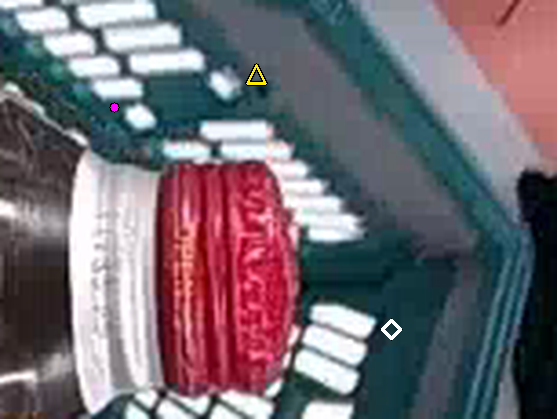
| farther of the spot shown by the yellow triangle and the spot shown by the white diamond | The spot shown by the white diamond |
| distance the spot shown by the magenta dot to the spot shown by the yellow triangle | 8cm |
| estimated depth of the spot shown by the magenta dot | 34cm |
